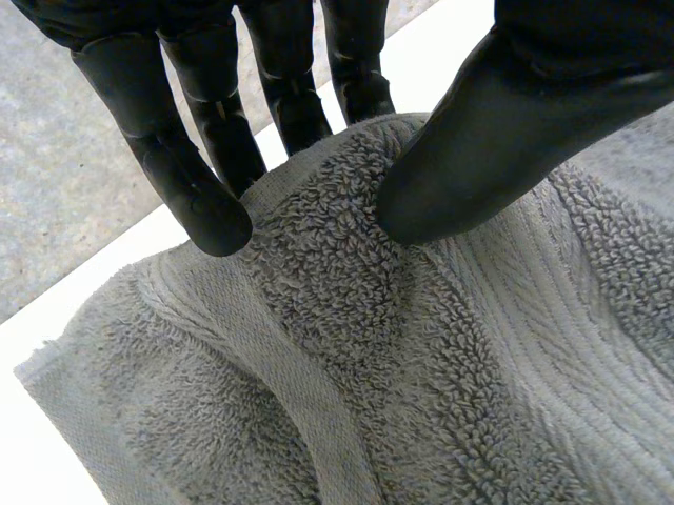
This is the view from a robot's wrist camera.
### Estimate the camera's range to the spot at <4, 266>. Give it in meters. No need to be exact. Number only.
0.44

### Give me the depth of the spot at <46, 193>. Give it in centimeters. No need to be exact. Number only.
45

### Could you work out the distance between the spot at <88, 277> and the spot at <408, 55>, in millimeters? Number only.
463

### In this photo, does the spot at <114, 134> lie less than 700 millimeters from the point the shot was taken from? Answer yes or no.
Yes

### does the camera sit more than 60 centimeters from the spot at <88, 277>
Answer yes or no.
No

